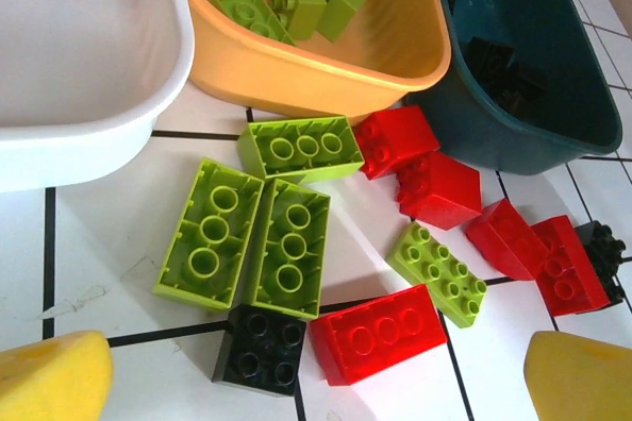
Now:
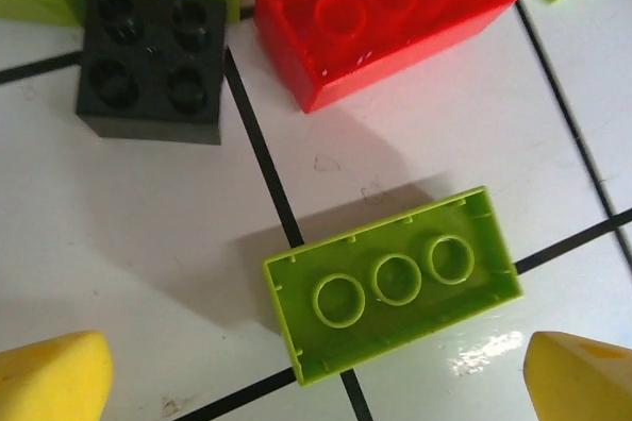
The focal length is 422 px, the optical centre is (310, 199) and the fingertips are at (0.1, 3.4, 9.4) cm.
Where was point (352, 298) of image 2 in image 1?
out of view
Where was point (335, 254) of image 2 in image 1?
out of view
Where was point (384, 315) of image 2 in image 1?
out of view
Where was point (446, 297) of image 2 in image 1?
out of view
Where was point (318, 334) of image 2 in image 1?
out of view
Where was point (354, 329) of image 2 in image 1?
out of view
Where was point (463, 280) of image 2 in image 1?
out of view
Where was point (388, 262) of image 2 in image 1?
out of view
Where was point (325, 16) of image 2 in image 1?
[354, 340]
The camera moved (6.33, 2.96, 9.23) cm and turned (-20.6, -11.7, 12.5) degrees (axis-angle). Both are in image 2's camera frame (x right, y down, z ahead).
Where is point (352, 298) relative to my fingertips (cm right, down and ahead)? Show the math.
In image 1: out of view, so can't triangulate
Depth by eye ≈ 10.9 cm
Right of the camera = (x - centre x) * depth / focal length = (352 - 310) * 10.9 / 422 = 1.1 cm
Down from the camera = (y - centre y) * depth / focal length = (298 - 199) * 10.9 / 422 = 2.6 cm
From the fingertips = (right, down, depth) - fingertips = (1.1, 2.6, 10.9) - (0.1, 3.4, 9.4) = (1.0, -0.8, 1.5) cm
Would the fingertips close on that exact spot? no
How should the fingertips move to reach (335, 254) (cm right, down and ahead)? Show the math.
In image 1: out of view, so can't triangulate
Depth by eye ≈ 11.2 cm
Right of the camera = (x - centre x) * depth / focal length = (335 - 310) * 11.2 / 422 = 0.7 cm
Down from the camera = (y - centre y) * depth / focal length = (254 - 199) * 11.2 / 422 = 1.5 cm
From the fingertips = (right, down, depth) - fingertips = (0.7, 1.5, 11.2) - (0.1, 3.4, 9.4) = (0.6, -1.9, 1.8) cm
Would the fingertips close on that exact spot? no
